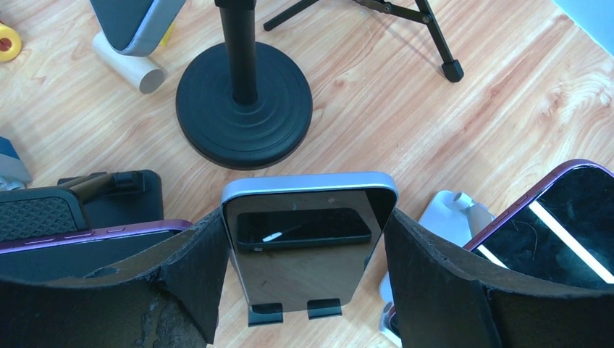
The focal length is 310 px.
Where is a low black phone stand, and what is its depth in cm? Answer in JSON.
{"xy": [129, 206], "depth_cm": 23.4}
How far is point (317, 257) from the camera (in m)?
0.158
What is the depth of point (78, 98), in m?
0.250
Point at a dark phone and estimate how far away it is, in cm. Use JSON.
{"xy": [314, 228], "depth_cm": 13.5}
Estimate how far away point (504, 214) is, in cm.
16.5
